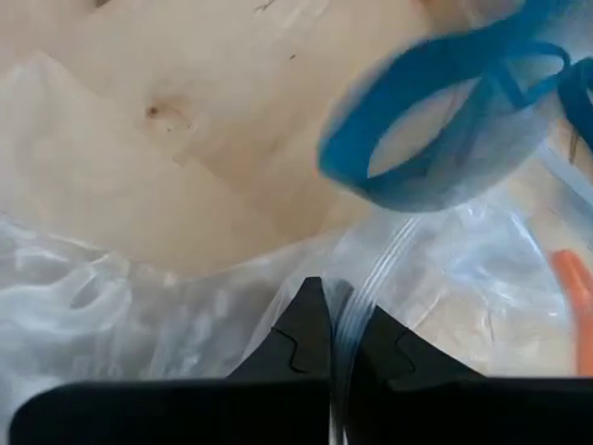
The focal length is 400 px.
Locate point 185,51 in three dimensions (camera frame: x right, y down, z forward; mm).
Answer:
(-33, -51, 119)

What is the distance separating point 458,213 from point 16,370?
14.9cm

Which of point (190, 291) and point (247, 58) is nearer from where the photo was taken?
point (190, 291)

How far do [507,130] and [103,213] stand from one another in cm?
18.2

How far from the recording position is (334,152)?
0.139m

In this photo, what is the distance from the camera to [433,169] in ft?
0.526

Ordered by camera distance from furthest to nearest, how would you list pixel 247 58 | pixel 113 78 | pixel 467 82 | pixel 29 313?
pixel 467 82 → pixel 247 58 → pixel 113 78 → pixel 29 313

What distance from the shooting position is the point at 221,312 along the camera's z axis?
0.105 m

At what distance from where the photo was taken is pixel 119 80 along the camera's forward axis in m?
0.106

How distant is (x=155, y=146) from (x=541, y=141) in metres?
0.200

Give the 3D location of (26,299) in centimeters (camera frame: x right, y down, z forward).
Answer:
(-5.7, 1.6, 8.4)

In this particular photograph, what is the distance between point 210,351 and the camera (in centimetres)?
10.1

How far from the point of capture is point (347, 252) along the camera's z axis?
0.128m

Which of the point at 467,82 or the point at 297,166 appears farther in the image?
the point at 467,82

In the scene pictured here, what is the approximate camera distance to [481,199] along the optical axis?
170 millimetres

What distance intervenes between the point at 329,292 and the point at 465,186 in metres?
0.102

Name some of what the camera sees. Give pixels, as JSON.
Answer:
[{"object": "clear bag", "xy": [82, 297]}]

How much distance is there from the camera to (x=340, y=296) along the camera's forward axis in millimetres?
91
